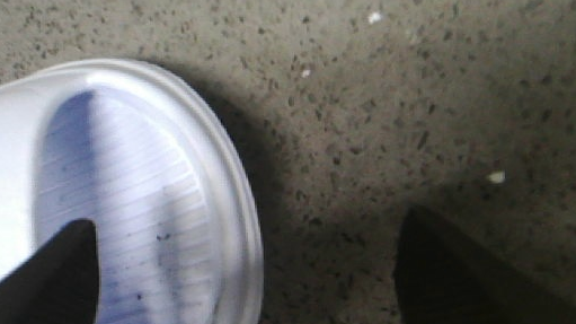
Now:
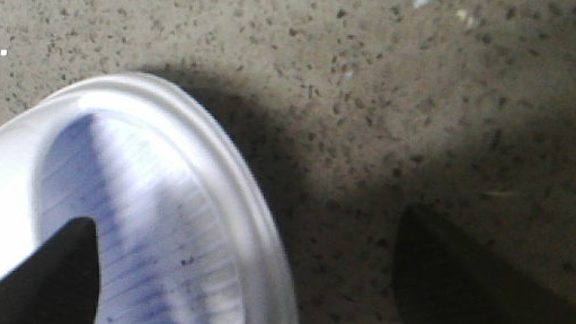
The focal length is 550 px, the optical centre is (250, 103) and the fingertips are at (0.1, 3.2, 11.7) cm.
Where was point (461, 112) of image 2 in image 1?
[397, 114]
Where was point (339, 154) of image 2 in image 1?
[289, 140]
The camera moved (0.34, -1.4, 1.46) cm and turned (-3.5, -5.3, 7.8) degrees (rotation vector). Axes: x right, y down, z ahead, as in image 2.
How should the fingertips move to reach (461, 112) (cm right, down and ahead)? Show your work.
Same point in image 1: (397, 114)
Lens distortion: small
Corrected for the turn = (397, 114) rotated by (3.5, 5.3, -7.8) degrees = (451, 56)
Disparity in y = 56 − 112 = -56 px
Pixels from centre = 56 − 103 = -47 px
Depth = (focal length × move down − pixels from centre × move ahead) ÷ disparity = (550 × (-1.4) − (-47) × 1.46) ÷ (-56) = (-770 − (-68.62)) ÷ (-56) = -701.38 ÷ (-56) = 12.5 cm
Right of the camera = (x − centre x) × depth ÷ focal length = (461 − 250) × 12.5 ÷ 550 = 4.8 cm
Down from the camera = (y − centre y) × depth ÷ focal length = (112 − 103) × 12.5 ÷ 550 = 0.2 cm
Offset = (right, down, depth) − fingertips = (4.8, 0.2, 12.5) − (0.1, 3.2, 11.7) = (4.7, -3.0, 0.8) cm
Between the fingers? no
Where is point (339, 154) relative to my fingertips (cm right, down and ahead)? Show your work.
Same point in image 1: (289, 140)
Lens distortion: small
Corrected for the turn = (289, 140) rotated by (3.5, 5.3, -7.8) degrees = (343, 97)
Disparity in y = 97 − 154 = -57 px
Pixels from centre = 97 − 103 = -6 px
Depth = (focal length × move down − pixels from centre × move ahead) ÷ disparity = (550 × (-1.4) − (-6) × 1.46) ÷ (-57) = (-770 − (-8.76)) ÷ (-57) = -761.24 ÷ (-57) = 13.4 cm
Right of the camera = (x − centre x) × depth ÷ focal length = (339 − 250) × 13.4 ÷ 550 = 2.2 cm
Down from the camera = (y − centre y) × depth ÷ focal length = (154 − 103) × 13.4 ÷ 550 = 1.2 cm
Offset = (right, down, depth) − fingertips = (2.2, 1.2, 13.4) − (0.1, 3.2, 11.7) = (2.1, -2.0, 1.7) cm
Between the fingers? no
